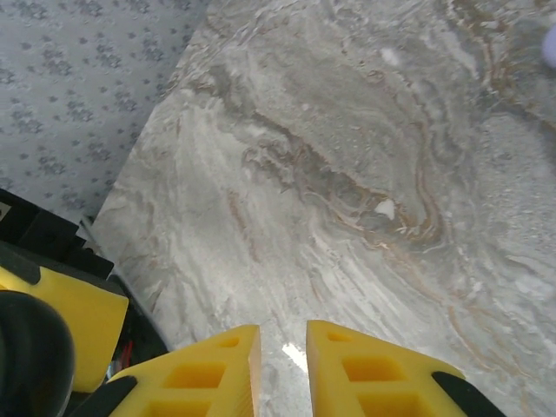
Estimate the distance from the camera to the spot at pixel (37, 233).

Approximately 15cm.

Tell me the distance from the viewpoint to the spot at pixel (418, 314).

Approximately 29cm.

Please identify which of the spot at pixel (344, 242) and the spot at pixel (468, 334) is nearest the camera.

The spot at pixel (468, 334).

